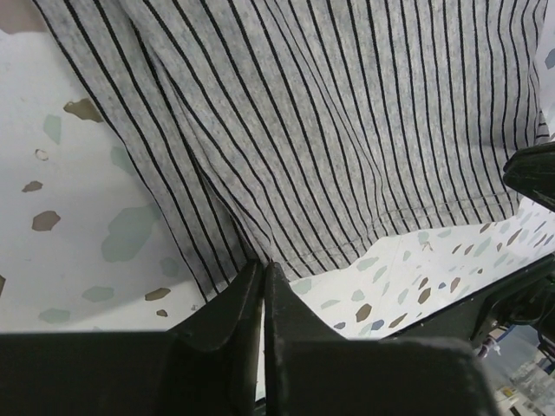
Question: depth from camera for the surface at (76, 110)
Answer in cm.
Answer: Roughly 9.4 cm from the viewpoint.

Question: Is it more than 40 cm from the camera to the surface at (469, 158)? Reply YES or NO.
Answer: NO

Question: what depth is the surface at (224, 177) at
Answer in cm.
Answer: Its depth is about 12.4 cm.

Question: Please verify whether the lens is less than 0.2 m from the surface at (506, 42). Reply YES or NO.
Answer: YES

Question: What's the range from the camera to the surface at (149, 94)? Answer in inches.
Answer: 4.0 in or so.

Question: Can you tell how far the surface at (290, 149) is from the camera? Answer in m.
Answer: It's roughly 0.132 m from the lens.

